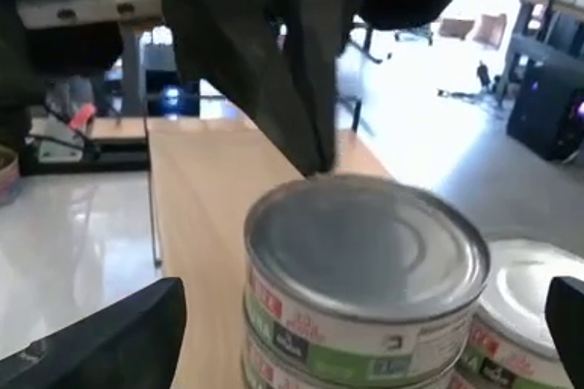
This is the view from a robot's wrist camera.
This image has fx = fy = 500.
Along the gripper's forward direction, how far do the fingertips have left to the flat-lidded grey tin @ x=369, y=258? Around 50 mm forward.
